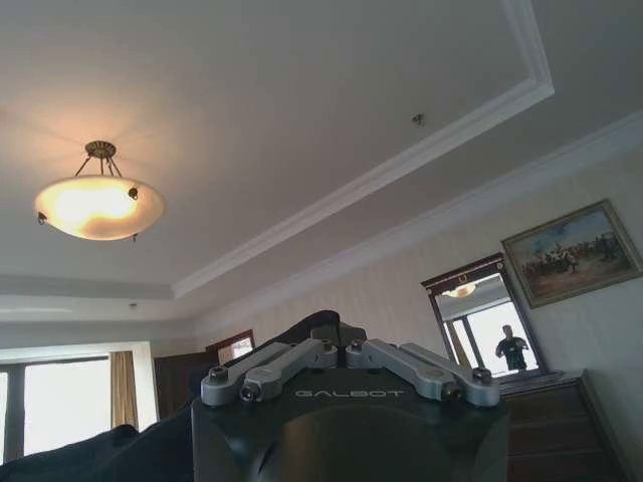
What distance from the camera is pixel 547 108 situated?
8.225 ft

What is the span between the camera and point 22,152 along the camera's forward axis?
74.83 inches

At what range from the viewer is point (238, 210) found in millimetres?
3028

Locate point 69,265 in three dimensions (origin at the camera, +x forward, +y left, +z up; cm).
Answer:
(318.4, 201.6, -17.6)

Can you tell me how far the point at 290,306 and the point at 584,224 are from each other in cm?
296.3

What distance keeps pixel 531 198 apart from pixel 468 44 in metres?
1.701

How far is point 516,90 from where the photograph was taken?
240.7 cm

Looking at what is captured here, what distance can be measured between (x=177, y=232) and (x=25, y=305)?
1.633 meters

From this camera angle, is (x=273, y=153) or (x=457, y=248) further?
(x=457, y=248)

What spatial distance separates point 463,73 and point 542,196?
4.969ft

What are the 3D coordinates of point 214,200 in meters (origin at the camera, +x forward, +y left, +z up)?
(2.790, 0.727, 0.310)

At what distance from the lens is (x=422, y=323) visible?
11.850ft

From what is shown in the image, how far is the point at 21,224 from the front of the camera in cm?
246.0

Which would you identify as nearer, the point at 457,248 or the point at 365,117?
the point at 365,117

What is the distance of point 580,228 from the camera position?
9.759ft

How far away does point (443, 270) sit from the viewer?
356.7 cm

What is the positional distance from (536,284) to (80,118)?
10.624 feet

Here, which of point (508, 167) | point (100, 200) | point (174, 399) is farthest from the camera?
point (174, 399)

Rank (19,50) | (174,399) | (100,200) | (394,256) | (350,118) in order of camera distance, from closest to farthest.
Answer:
(19,50), (100,200), (350,118), (394,256), (174,399)

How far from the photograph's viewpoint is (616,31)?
1995 millimetres

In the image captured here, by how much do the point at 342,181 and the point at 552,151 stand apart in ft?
5.540

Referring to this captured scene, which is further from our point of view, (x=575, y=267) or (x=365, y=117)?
(x=575, y=267)

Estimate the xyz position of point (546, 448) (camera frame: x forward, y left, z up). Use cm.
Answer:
(251.1, -147.2, -131.7)
